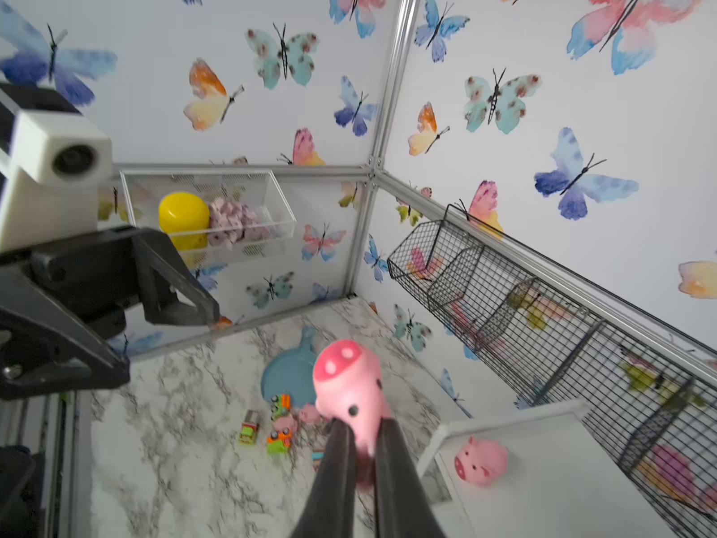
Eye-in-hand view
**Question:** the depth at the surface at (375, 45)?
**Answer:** 69.2 cm

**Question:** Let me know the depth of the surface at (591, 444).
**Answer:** 33.8 cm

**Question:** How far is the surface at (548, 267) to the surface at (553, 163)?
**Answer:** 16.5 cm

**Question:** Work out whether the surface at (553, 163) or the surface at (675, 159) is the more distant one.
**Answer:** the surface at (553, 163)

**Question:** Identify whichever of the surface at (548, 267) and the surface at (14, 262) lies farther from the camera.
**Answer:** the surface at (548, 267)

